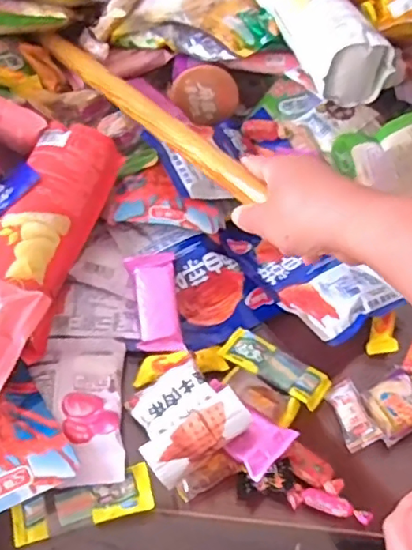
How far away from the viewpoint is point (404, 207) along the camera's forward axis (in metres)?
0.344

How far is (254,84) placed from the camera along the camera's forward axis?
762 millimetres

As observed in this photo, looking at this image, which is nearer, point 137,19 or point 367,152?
point 367,152

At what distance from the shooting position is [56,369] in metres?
0.478

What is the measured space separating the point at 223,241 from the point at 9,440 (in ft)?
0.909

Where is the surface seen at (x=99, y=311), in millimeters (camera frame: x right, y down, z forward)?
(-95, 34, 518)

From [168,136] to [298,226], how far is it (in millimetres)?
200

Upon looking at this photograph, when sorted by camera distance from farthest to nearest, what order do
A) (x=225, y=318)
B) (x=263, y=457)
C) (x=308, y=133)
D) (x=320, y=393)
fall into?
(x=308, y=133), (x=225, y=318), (x=320, y=393), (x=263, y=457)

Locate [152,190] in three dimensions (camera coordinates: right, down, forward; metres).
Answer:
(-0.051, -0.080, 0.564)

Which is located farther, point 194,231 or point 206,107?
point 206,107

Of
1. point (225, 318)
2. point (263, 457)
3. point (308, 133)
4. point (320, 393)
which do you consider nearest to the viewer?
point (263, 457)

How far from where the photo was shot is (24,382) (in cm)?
46.9

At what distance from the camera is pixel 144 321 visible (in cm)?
50.2

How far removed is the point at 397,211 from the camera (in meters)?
0.344

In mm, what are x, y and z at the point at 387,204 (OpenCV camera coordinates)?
(110, -42, 350)

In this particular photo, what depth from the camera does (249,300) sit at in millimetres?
552

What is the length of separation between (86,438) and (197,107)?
0.403 metres

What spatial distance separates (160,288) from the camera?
51.6 cm

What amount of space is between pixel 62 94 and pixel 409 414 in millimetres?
486

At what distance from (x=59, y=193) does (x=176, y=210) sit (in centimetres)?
10.9

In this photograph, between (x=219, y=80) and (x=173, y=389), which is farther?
(x=219, y=80)

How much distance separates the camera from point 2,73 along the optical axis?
0.635 metres

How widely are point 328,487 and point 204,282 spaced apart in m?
0.214
